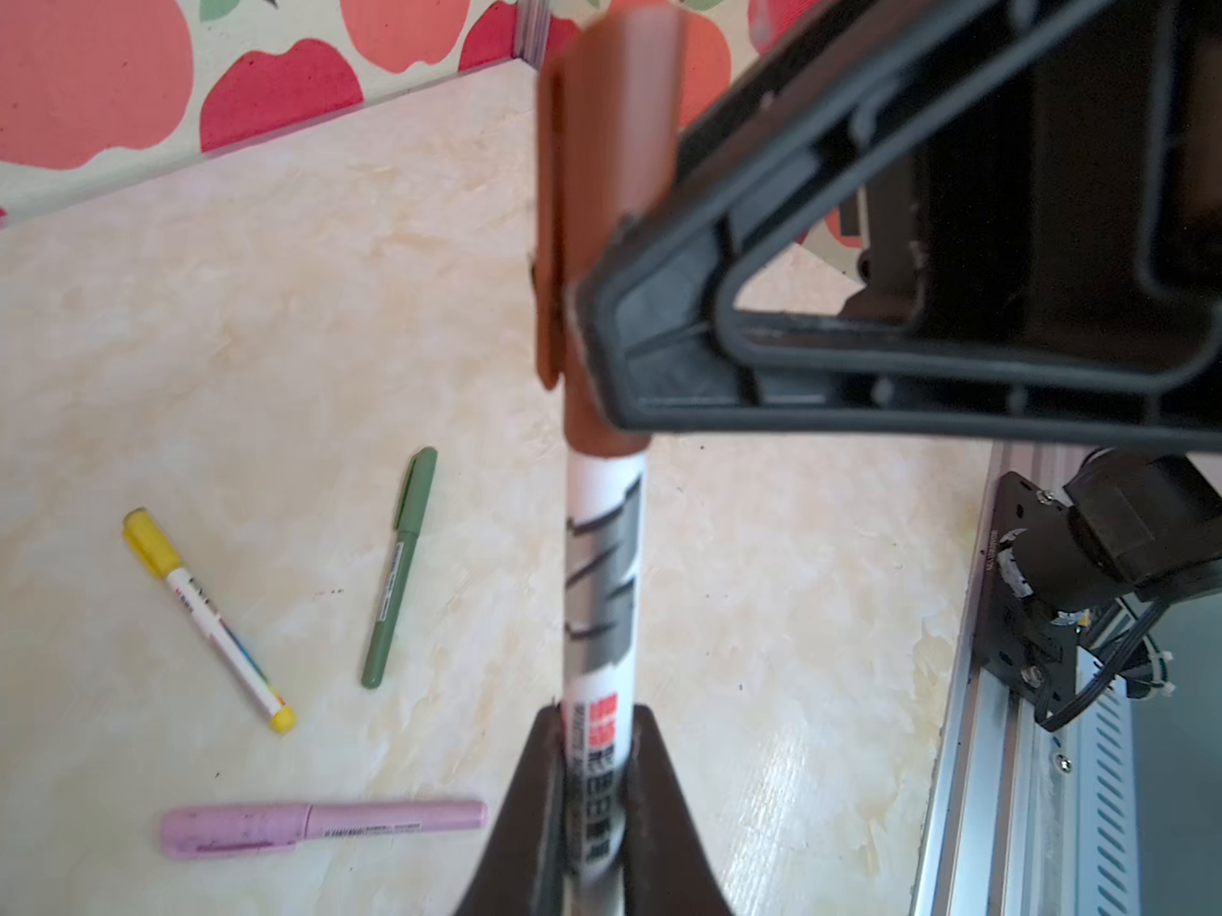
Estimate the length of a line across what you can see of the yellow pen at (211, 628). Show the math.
Actual size ≈ 14.1 cm
Opposite edges: (127, 514), (286, 731)
Size in the image = sqrt((286 - 127)^2 + (731 - 514)^2) = 269 px
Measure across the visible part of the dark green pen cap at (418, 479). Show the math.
Actual size ≈ 5.4 cm
Opposite edges: (406, 531), (426, 447)
Size in the image = sqrt((426 - 406)^2 + (531 - 447)^2) = 86 px
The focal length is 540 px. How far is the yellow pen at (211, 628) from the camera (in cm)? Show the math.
Depth = focal length * actual size / size in the image = 540 * 14.1 / 269 = 28.3 cm
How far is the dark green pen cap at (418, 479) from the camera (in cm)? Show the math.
Depth = focal length * actual size / size in the image = 540 * 5.4 / 86 = 33.9 cm
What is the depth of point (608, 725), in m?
0.076
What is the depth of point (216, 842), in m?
0.233
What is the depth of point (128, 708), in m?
0.257
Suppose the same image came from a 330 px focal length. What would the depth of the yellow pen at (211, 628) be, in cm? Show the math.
Depth = focal length * actual size / size in the image = 330 * 14.1 / 269 = 17.3 cm
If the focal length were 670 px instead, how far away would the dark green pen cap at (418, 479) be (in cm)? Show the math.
Depth = focal length * actual size / size in the image = 670 * 5.4 / 86 = 42.1 cm
